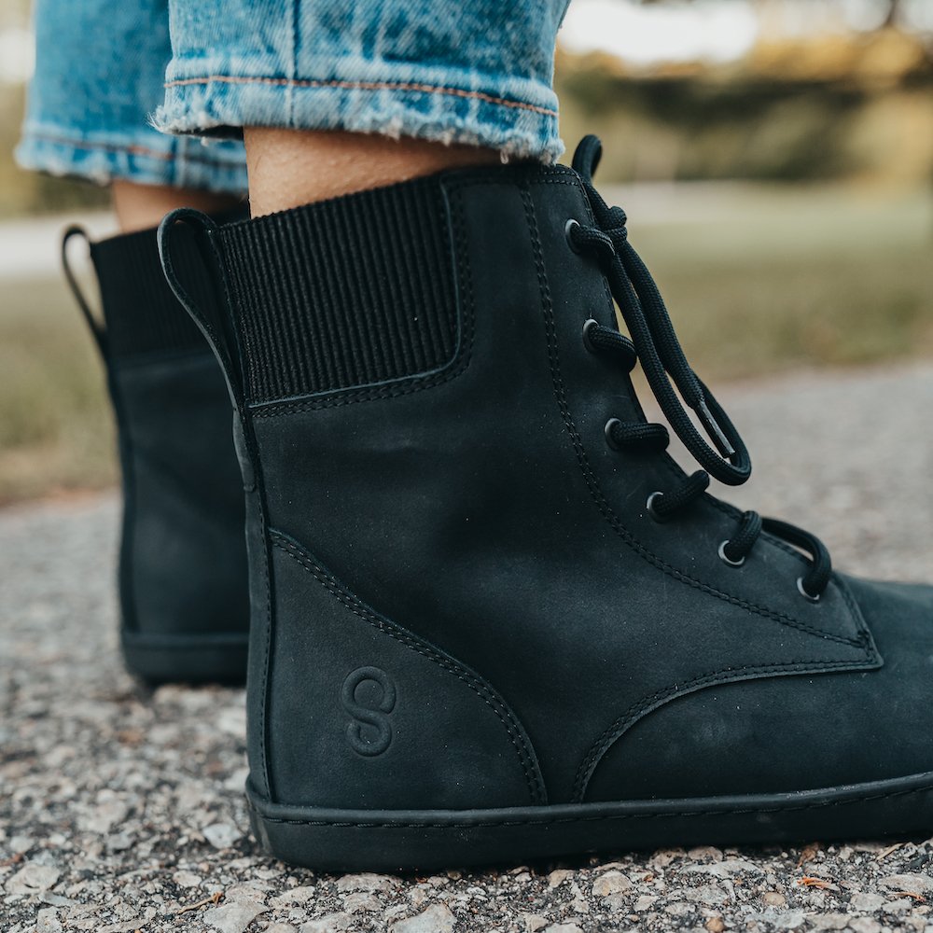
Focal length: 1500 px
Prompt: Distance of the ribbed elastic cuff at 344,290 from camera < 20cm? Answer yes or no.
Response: no

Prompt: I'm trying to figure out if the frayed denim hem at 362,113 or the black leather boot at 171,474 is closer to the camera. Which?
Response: Of the frayed denim hem at 362,113 and the black leather boot at 171,474, nearest the camera position is the frayed denim hem.

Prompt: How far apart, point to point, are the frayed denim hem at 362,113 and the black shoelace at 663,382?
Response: The segment joining the frayed denim hem at 362,113 and the black shoelace at 663,382 has a length of 12.2cm.

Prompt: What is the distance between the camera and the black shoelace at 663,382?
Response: In this image, the depth of the black shoelace at 663,382 is roughly 43.9cm.

